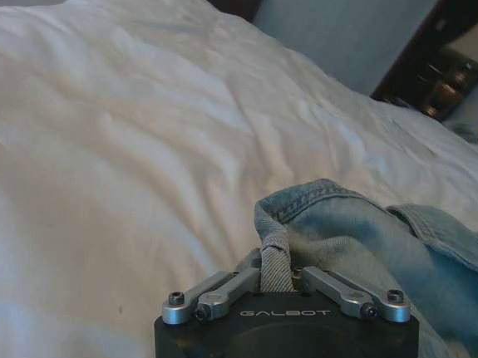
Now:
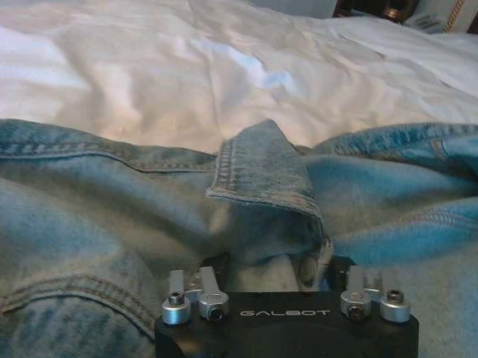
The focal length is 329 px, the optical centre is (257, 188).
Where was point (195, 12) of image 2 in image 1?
[293, 71]
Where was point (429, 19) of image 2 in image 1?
[465, 127]
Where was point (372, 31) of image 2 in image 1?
[426, 129]
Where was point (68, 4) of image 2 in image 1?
[201, 39]
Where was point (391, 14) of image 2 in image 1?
[429, 111]
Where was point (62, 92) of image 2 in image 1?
[238, 134]
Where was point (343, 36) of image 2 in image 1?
[397, 123]
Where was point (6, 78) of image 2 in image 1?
[199, 110]
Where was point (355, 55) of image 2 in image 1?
[416, 148]
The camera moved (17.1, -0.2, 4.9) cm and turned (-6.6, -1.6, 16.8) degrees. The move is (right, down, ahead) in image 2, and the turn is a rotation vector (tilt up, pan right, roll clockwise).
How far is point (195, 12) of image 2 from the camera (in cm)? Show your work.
Same point in image 1: (293, 71)
Lens distortion: small
With the camera's turn undone = (293, 71) rotated by (6.6, 1.6, -16.8) degrees = (261, 19)
Disparity in x = 261 - 195 = 66 px
Pixels from centre = 261 - 257 = 4 px
Depth = (focal length × move right - pixels from centre × move ahead) / disparity = (329 × 17.1 - 4 × 4.9) / 66 = (5625.9 - 19.6) / 66 = 5606.3 / 66 = 84.9 cm
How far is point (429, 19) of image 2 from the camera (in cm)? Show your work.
Same point in image 1: (465, 127)
Lens distortion: small
With the camera's turn undone = (465, 127) rotated by (6.6, 1.6, -16.8) degrees = (453, 23)
Disparity in x = 453 - 429 = 24 px
Pixels from centre = 453 - 257 = 196 px
Depth = (focal length × move right - pixels from centre × move ahead) / disparity = (329 × 17.1 - 196 × 4.9) / 24 = (5625.9 - 960.4) / 24 = 4665.5 / 24 = 194.4 cm
